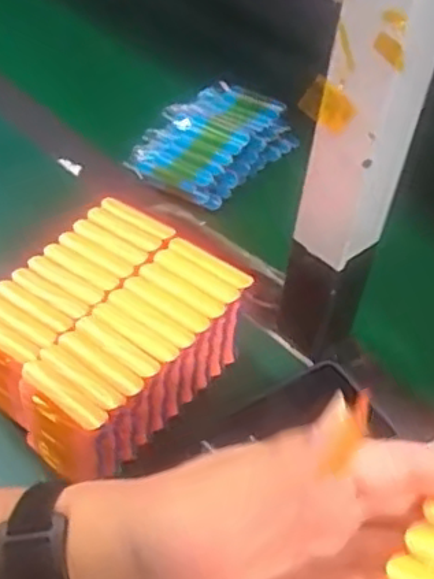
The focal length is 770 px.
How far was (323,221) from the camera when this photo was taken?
0.490 metres

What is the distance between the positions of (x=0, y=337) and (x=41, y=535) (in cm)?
17.7

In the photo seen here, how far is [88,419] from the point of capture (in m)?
0.429

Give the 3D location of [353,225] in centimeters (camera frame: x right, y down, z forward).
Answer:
(8.3, -3.9, 48.4)

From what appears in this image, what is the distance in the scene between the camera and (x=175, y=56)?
49.05 inches

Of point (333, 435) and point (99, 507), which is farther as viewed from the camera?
point (99, 507)

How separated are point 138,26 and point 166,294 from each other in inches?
32.80

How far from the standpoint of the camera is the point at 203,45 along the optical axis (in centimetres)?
122.5

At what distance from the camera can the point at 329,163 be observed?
0.459 metres

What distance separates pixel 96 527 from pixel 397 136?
0.278m

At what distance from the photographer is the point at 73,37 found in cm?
125.3

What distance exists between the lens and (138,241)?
537 millimetres

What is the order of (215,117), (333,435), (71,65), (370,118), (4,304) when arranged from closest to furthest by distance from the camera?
(333,435) < (370,118) < (4,304) < (215,117) < (71,65)

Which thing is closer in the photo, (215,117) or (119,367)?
(119,367)

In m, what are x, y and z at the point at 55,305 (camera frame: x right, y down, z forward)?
(-0.105, 0.011, 0.489)

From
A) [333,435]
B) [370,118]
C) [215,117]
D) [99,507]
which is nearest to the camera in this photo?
[333,435]

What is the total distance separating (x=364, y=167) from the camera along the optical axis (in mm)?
453

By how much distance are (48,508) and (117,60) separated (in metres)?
1.055

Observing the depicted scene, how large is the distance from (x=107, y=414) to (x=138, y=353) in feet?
0.154

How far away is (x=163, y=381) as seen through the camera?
1.583ft

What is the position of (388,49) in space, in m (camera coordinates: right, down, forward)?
(0.087, -0.123, 0.407)

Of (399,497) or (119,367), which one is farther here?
(119,367)

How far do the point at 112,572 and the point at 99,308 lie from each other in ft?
0.694
